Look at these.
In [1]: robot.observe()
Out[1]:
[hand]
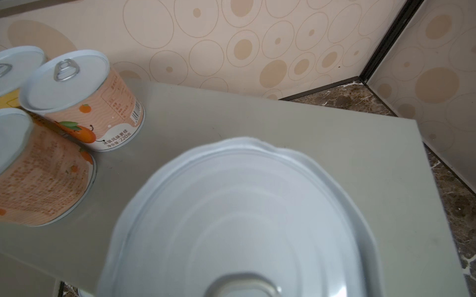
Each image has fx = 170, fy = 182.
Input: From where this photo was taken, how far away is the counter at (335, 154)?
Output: 6.3 in
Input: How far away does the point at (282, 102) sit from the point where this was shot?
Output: 7.7 in
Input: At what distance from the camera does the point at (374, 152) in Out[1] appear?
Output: 6.2 in
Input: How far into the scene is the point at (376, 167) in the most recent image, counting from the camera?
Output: 5.9 in
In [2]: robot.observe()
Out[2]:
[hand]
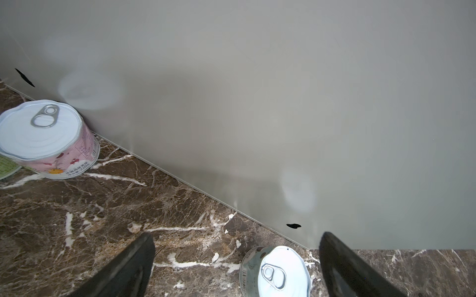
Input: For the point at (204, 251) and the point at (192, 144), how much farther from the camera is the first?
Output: 2.8 in
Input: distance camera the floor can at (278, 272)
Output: 8.1 in
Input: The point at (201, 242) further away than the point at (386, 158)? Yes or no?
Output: yes
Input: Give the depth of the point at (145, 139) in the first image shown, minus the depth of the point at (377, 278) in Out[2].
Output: 4.9 in
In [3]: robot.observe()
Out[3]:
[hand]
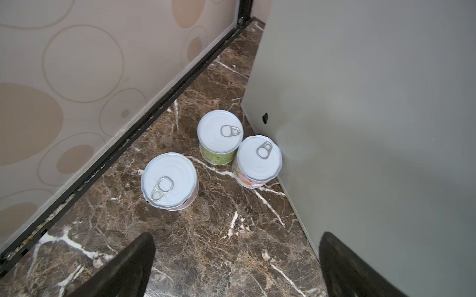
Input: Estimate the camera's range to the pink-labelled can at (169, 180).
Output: 9.3 in
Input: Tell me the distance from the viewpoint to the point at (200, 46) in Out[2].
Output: 3.5 in
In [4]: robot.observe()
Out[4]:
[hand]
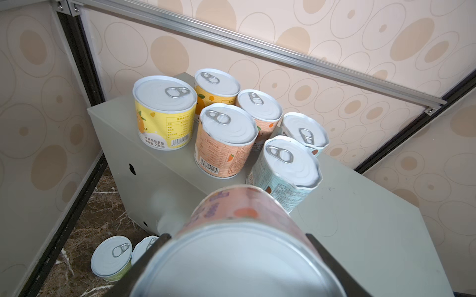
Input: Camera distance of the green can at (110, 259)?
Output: 14.3 in
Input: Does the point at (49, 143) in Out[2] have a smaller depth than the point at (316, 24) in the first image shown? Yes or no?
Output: yes
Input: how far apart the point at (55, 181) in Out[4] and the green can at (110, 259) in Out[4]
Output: 10.1 in
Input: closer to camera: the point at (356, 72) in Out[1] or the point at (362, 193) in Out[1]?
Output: the point at (362, 193) in Out[1]
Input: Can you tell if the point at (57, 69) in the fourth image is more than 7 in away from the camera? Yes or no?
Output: yes
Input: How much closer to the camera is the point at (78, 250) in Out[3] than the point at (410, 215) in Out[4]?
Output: 1.6 in
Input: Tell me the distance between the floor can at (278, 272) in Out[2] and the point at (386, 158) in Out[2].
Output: 7.0 in
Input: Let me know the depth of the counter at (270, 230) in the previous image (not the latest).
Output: 11.5 in
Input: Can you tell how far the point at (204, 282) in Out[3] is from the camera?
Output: 9.9 in
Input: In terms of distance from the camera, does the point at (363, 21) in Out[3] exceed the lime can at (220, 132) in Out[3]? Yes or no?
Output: no
